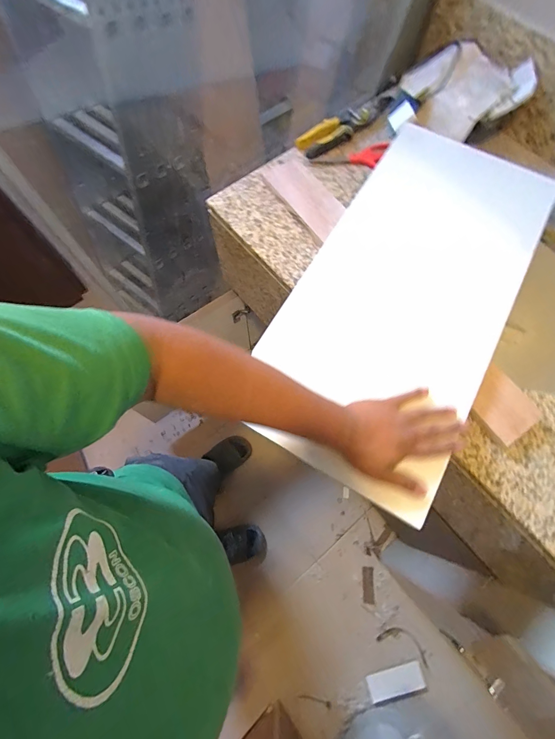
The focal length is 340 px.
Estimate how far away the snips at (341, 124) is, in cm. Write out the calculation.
Edge pixels: (297, 148), (397, 94)
Physical size ≈ 23.2 cm
Size in pixels = √((397 - 297)² + (148 - 94)²) = 114 px
Distance = focal length × physical size / size in pixels = 340 × 23.2 / 114 = 69.2 cm
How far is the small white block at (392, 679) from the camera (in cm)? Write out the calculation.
Edge pixels: (368, 691), (423, 675)
Physical size ≈ 18.7 cm
Size in pixels = √((423 - 368)² + (691 - 675)²) = 57 px
Distance = focal length × physical size / size in pixels = 340 × 18.7 / 57 = 111.5 cm
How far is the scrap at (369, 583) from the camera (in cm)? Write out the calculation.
Edge pixels: (367, 566), (369, 605)
Physical size ≈ 14.0 cm
Size in pixels = √((369 - 367)² + (605 - 566)²) = 39 px
Distance = focal length × physical size / size in pixels = 340 × 14.0 / 39 = 122.1 cm
